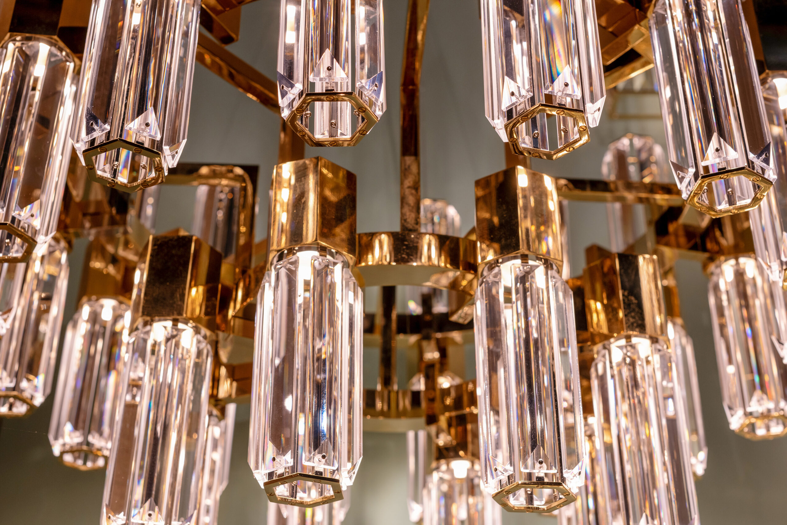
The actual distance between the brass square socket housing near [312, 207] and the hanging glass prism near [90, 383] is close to 17.7 inches.
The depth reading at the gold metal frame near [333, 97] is 36.5 inches.
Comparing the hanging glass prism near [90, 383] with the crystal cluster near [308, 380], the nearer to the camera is the crystal cluster.
